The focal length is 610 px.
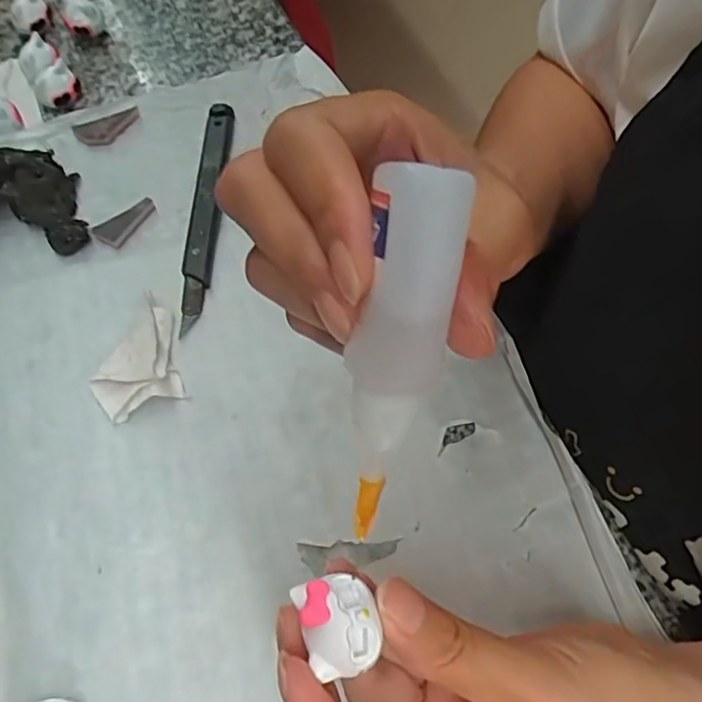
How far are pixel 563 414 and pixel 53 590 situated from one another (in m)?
0.230

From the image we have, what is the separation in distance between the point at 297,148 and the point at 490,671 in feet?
0.459

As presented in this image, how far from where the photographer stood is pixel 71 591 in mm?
250

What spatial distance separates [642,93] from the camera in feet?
0.728

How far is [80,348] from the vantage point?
0.297 metres

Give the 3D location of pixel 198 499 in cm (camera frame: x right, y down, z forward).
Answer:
(-6.6, 6.5, 26.5)

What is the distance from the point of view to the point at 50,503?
264mm

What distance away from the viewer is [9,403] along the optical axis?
0.937 ft

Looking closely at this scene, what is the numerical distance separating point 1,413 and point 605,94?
1.048ft

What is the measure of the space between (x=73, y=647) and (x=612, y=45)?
1.100 feet

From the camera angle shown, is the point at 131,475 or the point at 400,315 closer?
the point at 400,315

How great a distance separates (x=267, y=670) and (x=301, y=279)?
0.549 ft

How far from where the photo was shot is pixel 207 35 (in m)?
0.394

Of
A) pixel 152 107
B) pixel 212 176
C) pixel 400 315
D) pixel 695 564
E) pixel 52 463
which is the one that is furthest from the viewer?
pixel 152 107

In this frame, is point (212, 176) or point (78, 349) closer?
point (78, 349)

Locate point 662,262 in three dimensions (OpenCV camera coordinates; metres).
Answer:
(0.112, -0.032, 0.218)

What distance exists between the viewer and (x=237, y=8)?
40.5 centimetres

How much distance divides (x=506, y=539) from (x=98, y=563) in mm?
172

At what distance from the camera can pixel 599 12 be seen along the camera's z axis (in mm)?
273

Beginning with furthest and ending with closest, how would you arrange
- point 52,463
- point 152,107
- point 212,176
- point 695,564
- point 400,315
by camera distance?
point 152,107
point 212,176
point 52,463
point 695,564
point 400,315

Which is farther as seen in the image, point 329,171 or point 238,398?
point 238,398

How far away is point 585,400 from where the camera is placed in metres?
0.260

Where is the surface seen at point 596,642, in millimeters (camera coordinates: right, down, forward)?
(71, 84, 176)
